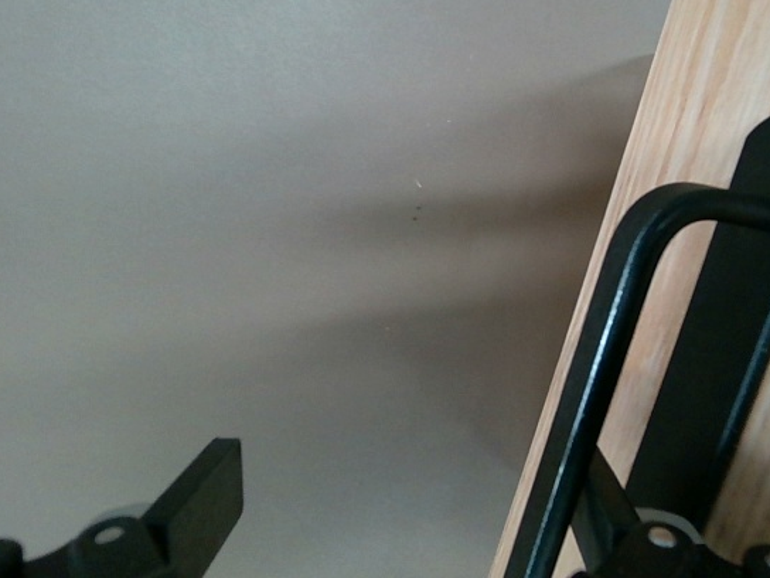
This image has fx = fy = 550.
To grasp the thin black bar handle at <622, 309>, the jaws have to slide right.
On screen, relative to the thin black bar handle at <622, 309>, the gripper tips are lower.
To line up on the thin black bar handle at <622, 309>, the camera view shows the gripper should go up.
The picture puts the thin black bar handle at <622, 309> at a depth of 11.9 centimeters.
